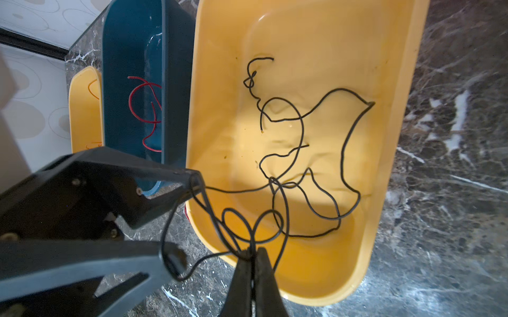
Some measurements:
Give me the fingertip distance to the yellow tray at 336,43.
A: 175 millimetres
B: 118 millimetres
C: 79 millimetres
A
What's the camera depth reading for the blue tray at 147,38?
A: 298 millimetres
B: 594 millimetres
A
sideways move needed to align with the blue tray at 147,38?
A: 176 millimetres left
B: 176 millimetres right
A
Homework: given the wrist camera view, must the robot's hand move up or down to point directly at the blue tray at 147,38?
A: up
B: down
A
